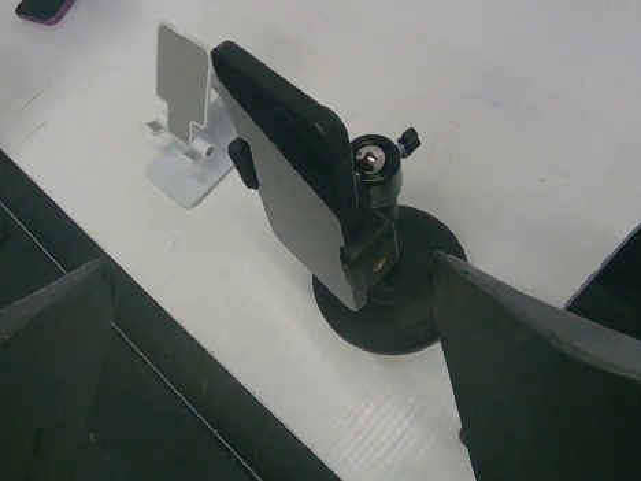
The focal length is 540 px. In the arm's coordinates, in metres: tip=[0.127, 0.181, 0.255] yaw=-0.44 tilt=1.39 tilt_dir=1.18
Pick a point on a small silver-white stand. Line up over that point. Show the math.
Small silver-white stand: at (199, 143)
Where the gripper would land: (355, 400)
Gap right in the image ≈ -0.108 m
Gap up in the image ≈ 0.194 m
Image right, in the arm's axes = (cos(yaw), sin(yaw)) = (cos(-0.44), sin(-0.44)) = (0.905, -0.426)
Image up, in the arm's axes = (-sin(yaw), cos(yaw)) = (0.426, 0.905)
Move = gap right * image right + gap up * image up = -0.108 * (0.905, -0.426) + 0.194 * (0.426, 0.905) = (-0.015, 0.222) m
Target = tip + move = (0.127, 0.181) + (-0.015, 0.222) = (0.112, 0.403) m
Distance to move = sqrt((-0.015)^2 + 0.222^2) = 0.223 m
Lined up before the move (within 0.02 m)? 0.223 >= 0.02, so no
